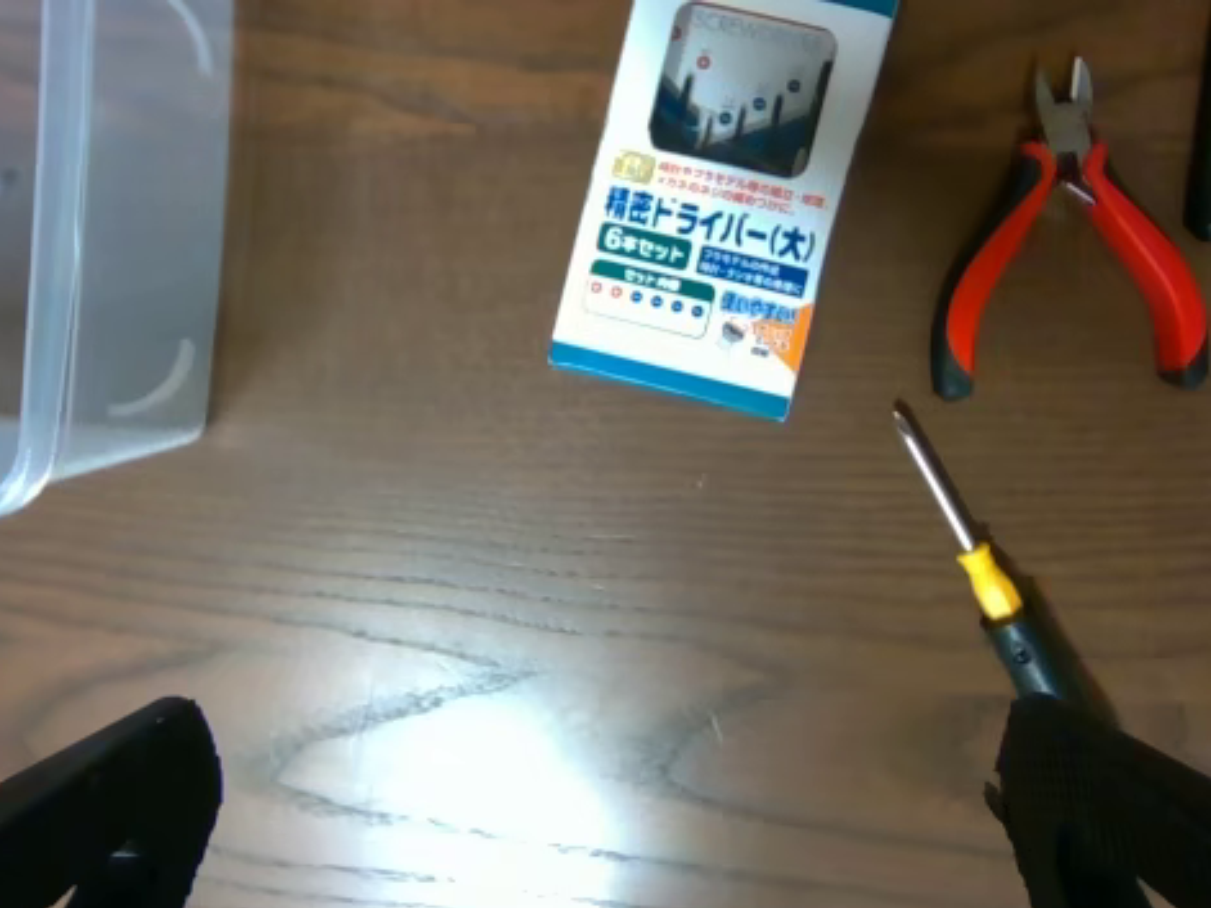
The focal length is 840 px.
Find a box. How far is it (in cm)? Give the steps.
Pixel: (744, 73)
Edges: (600, 152), (834, 211)
Size in the image = √((834 − 600)² + (211 − 152)²) = 241 px
Actual size ≈ 7.2 cm
Distance from the camera = focal length × actual size / size in the image = 840 × 7.2 / 241 = 25.1 cm
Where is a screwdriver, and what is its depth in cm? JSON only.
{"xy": [1037, 654], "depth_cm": 26.3}
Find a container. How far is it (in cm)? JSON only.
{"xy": [1, 129], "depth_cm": 28.3}
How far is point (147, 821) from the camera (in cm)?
8.3
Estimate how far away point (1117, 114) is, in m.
0.261
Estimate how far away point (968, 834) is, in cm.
28.2
